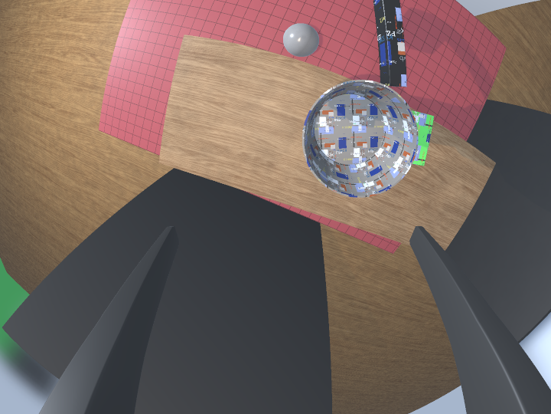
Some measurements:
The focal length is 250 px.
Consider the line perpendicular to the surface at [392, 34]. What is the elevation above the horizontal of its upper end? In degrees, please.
90
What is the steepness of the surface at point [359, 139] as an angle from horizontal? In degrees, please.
0
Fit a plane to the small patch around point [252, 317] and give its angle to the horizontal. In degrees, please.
90
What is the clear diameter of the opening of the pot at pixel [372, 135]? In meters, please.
0.166
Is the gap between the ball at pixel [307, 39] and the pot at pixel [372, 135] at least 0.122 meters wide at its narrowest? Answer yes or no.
no
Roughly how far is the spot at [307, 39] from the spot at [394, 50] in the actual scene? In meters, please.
0.136
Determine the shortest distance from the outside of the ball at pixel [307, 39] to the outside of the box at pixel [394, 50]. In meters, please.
0.104
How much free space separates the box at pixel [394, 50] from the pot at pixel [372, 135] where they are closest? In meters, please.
0.021
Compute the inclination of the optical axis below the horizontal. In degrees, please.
62
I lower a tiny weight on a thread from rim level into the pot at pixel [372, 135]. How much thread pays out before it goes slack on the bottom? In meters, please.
0.097
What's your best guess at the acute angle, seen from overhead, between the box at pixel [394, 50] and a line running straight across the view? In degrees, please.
85
